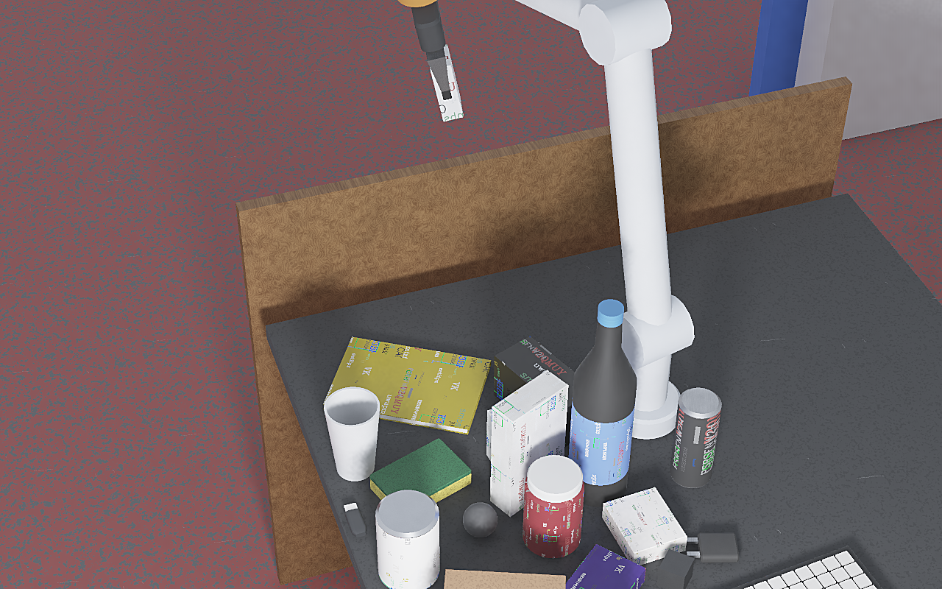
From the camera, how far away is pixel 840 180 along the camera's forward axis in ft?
11.970

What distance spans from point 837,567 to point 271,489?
3.254ft

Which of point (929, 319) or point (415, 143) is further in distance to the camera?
point (415, 143)

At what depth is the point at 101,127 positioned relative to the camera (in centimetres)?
378.3

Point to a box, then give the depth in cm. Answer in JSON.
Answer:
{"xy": [525, 436], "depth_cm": 201.0}

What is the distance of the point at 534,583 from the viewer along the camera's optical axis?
189.0 cm

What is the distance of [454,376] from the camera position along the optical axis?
225.7cm

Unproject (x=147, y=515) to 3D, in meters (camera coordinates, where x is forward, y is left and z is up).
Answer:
(2.922, 0.565, -0.385)

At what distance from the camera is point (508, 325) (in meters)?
2.348

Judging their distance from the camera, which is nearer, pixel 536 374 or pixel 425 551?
pixel 425 551

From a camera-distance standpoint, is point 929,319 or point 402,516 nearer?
point 402,516

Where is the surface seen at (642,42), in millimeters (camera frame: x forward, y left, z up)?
(1899, -195, 286)

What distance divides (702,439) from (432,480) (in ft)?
1.114

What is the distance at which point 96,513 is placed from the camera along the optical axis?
2924mm

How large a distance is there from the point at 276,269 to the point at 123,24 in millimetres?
1935

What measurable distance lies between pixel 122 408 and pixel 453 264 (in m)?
0.932

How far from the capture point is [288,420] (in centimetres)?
256.5

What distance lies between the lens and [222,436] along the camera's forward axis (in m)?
3.065
